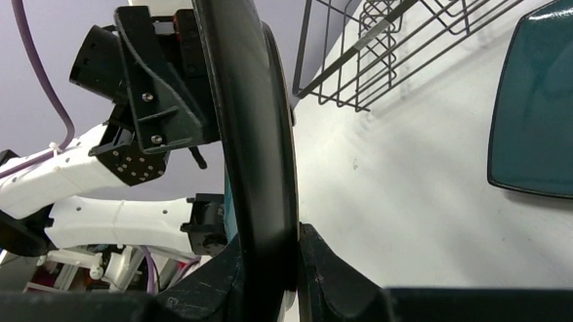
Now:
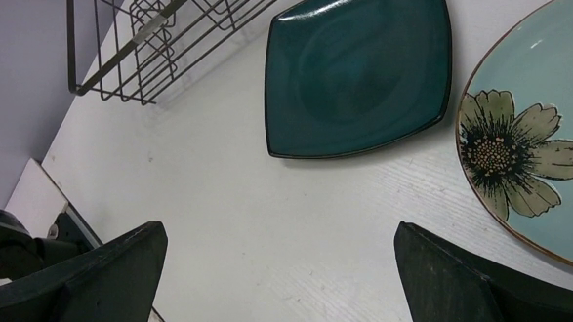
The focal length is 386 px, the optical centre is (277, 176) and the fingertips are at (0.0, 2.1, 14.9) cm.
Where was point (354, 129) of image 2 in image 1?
out of view
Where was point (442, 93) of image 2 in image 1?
out of view
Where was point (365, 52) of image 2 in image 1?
out of view
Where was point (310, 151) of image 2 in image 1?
[544, 186]
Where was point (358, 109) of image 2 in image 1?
out of view
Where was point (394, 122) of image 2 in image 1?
out of view
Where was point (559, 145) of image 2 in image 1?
out of view
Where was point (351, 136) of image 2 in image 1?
out of view
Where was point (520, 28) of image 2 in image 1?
out of view
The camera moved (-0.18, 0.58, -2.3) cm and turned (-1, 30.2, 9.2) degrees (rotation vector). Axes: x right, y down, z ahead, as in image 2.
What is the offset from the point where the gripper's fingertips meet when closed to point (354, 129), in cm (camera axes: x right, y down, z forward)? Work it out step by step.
Same point in image 1: out of view, so can't triangulate
Depth ≈ 34.0 cm
Right of the camera = (x - centre x) * depth / focal length = (354 - 277) * 34.0 / 386 = 6.8 cm
Down from the camera = (y - centre y) * depth / focal length = (129 - 176) * 34.0 / 386 = -4.1 cm
From the fingertips = (right, down, depth) - fingertips = (6.8, -4.1, 34.0) - (0.0, 2.1, 14.9) = (6.8, -6.2, 19.1) cm
Between the fingers? no
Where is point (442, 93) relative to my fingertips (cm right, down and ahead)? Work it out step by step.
Same point in image 1: out of view, so can't triangulate
Depth ≈ 29.9 cm
Right of the camera = (x - centre x) * depth / focal length = (442 - 277) * 29.9 / 386 = 12.8 cm
Down from the camera = (y - centre y) * depth / focal length = (93 - 176) * 29.9 / 386 = -6.4 cm
From the fingertips = (right, down, depth) - fingertips = (12.8, -6.4, 29.9) - (0.0, 2.1, 14.9) = (12.8, -8.5, 15.0) cm
Between the fingers? no
